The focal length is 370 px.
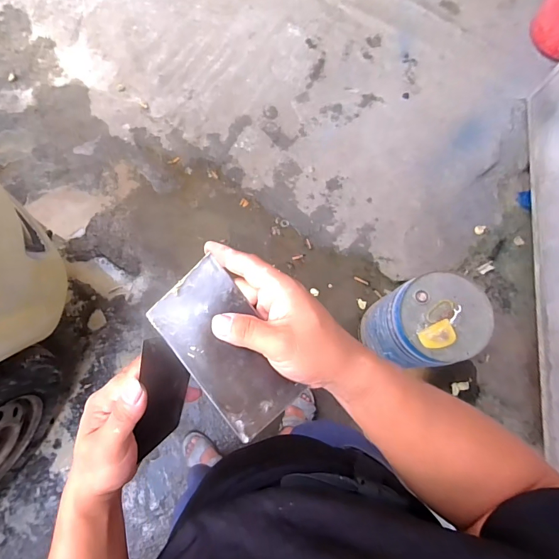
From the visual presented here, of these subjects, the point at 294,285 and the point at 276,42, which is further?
the point at 276,42

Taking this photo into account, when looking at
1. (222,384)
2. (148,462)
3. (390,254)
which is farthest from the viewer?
(390,254)

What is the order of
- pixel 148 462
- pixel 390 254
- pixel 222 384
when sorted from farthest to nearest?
pixel 390 254 → pixel 148 462 → pixel 222 384

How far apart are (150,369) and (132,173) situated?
141.2 centimetres

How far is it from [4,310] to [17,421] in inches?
17.89

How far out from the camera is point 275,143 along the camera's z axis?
5.231 ft

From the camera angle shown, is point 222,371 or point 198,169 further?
point 198,169

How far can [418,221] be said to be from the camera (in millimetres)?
1551

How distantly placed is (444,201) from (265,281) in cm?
155.0

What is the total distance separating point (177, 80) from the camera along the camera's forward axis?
1637mm

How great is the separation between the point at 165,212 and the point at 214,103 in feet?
1.74

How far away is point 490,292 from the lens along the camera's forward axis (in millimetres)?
1578

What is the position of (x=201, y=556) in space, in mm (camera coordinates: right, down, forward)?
(-65, 230, 282)

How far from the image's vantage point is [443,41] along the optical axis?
1.67 meters

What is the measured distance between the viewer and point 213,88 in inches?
64.12

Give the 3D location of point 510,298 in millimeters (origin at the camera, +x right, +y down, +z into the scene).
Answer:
(885, 90, 1581)

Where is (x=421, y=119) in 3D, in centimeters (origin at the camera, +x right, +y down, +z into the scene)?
(55.0, -62.6, 166.0)

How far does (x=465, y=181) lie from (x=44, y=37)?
6.297ft

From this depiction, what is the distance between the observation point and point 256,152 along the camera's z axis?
1594 mm

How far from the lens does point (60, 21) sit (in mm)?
1706

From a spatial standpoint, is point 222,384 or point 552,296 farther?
point 552,296

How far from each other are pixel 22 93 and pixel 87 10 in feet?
1.60

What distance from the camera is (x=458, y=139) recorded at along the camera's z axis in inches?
65.51
